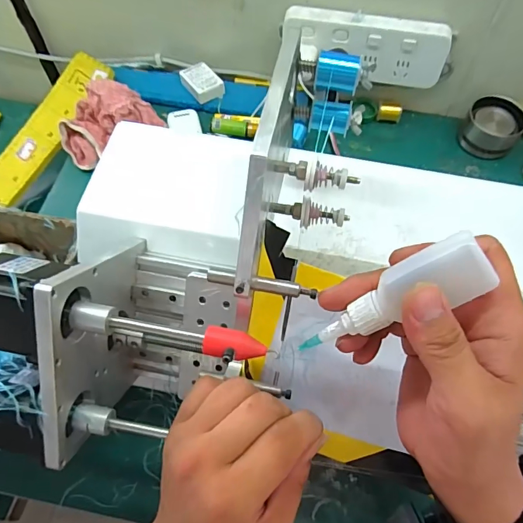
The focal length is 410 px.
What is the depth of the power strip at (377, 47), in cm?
53.2
